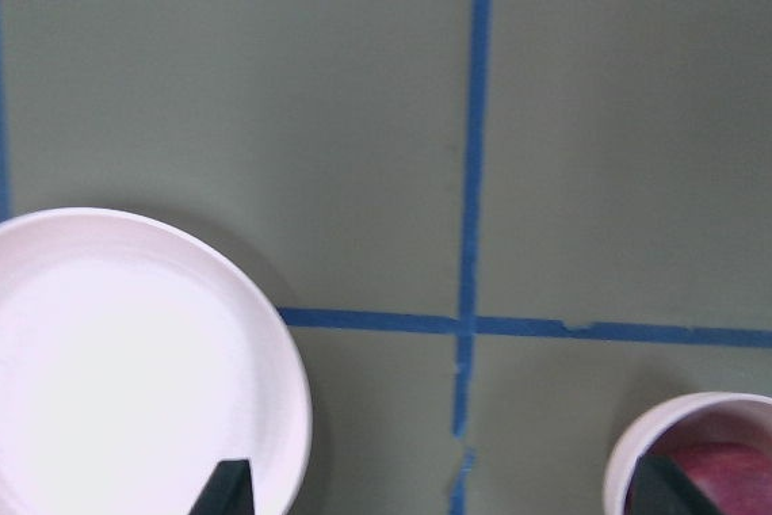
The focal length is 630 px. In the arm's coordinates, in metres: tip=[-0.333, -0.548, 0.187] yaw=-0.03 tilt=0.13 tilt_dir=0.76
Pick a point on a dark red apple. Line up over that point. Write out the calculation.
Dark red apple: at (734, 475)
Where the gripper would land: (393, 354)
Error right in the image ≈ 0.164 m
Error up in the image ≈ -0.055 m
Image right, in the arm's axes = (cos(yaw), sin(yaw)) = (cos(-0.03), sin(-0.03)) = (1.000, -0.030)
Image up, in the arm's axes = (-sin(yaw), cos(yaw)) = (0.030, 1.000)
Move = error right × image right + error up × image up = 0.164 × (1.000, -0.030) + (-0.055) × (0.030, 1.000) = (0.162, -0.060) m
Target = tip + move = (-0.333, -0.548) + (0.162, -0.060) = (-0.171, -0.608) m
Distance to move = √(0.162² + (-0.060)²) = 0.173 m
Lined up before the move (within 0.02 m)? 0.173 ≥ 0.02, so no
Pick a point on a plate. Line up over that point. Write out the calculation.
Plate: at (121, 359)
Where the gripper would land: (393, 354)
Error right in the image ≈ -0.144 m
Error up in the image ≈ 0.002 m
Image right, in the arm's axes = (cos(yaw), sin(yaw)) = (cos(-0.03), sin(-0.03)) = (1.000, -0.030)
Image up, in the arm's axes = (-sin(yaw), cos(yaw)) = (0.030, 1.000)
Move = error right × image right + error up × image up = -0.144 × (1.000, -0.030) + 0.002 × (0.030, 1.000) = (-0.144, 0.006) m
Target = tip + move = (-0.333, -0.548) + (-0.144, 0.006) = (-0.477, -0.542) m
Distance to move = √((-0.144)² + 0.006²) = 0.144 m
Lined up before the move (within 0.02 m)? 0.144 ≥ 0.02, so no
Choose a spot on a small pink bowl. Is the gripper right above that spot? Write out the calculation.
Small pink bowl: at (765, 423)
Where the gripper would land: (393, 354)
Error right in the image ≈ 0.195 m
Error up in the image ≈ -0.038 m
Image right, in the arm's axes = (cos(yaw), sin(yaw)) = (cos(-0.03), sin(-0.03)) = (1.000, -0.030)
Image up, in the arm's axes = (-sin(yaw), cos(yaw)) = (0.030, 1.000)
Move = error right × image right + error up × image up = 0.195 × (1.000, -0.030) + (-0.038) × (0.030, 1.000) = (0.194, -0.044) m
Target = tip + move = (-0.333, -0.548) + (0.194, -0.044) = (-0.139, -0.592) m
Distance to move = √(0.194² + (-0.044)²) = 0.199 m
Lined up (within 0.02 m)? 0.199 ≥ 0.02, so no
